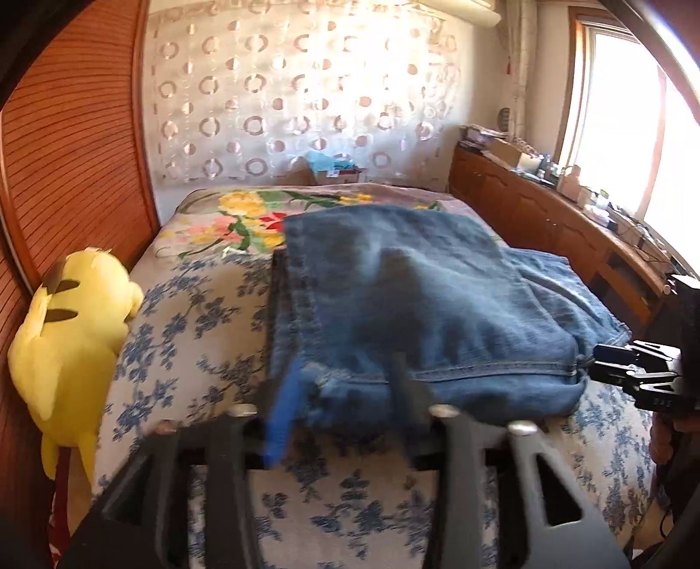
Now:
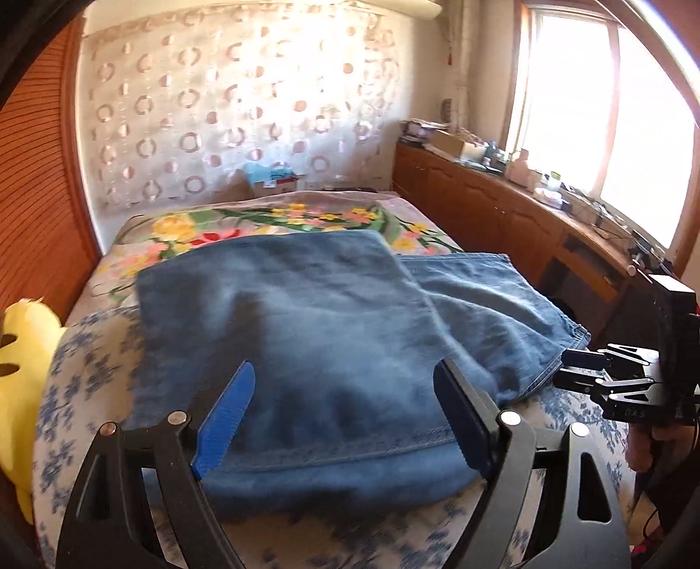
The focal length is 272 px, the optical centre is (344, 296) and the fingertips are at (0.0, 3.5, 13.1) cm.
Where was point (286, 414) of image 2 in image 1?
[450, 339]
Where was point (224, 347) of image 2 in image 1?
[377, 290]
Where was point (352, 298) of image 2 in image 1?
[470, 267]
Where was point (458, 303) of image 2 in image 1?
[536, 286]
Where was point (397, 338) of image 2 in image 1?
[506, 300]
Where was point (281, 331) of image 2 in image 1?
[434, 279]
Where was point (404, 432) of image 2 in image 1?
[527, 359]
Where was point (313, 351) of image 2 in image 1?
[459, 297]
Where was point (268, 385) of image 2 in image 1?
[434, 316]
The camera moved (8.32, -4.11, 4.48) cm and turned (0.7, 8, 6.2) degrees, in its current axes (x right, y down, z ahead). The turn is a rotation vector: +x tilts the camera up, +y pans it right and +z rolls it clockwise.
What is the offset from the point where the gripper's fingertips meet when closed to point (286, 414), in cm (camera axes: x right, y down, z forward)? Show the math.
In image 1: (450, 339)
Lens distortion: too large to triangulate
Depth by eye ~ 13.8 cm
Right of the camera ~ -3.2 cm
Down from the camera ~ 6.6 cm
From the fingertips = (right, down, depth) - fingertips = (-3.2, 6.6, 13.8) - (0.0, 3.5, 13.1) = (-3.2, 3.1, 0.7) cm
Would closing now pinch that exact spot? no
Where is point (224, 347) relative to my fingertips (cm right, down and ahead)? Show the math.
In image 1: (377, 290)
Lens distortion: too large to triangulate
Depth by eye ~ 17.6 cm
Right of the camera ~ -8.4 cm
Down from the camera ~ 3.6 cm
From the fingertips = (right, down, depth) - fingertips = (-8.4, 3.6, 17.6) - (0.0, 3.5, 13.1) = (-8.4, 0.1, 4.5) cm
Would closing now pinch that exact spot? no
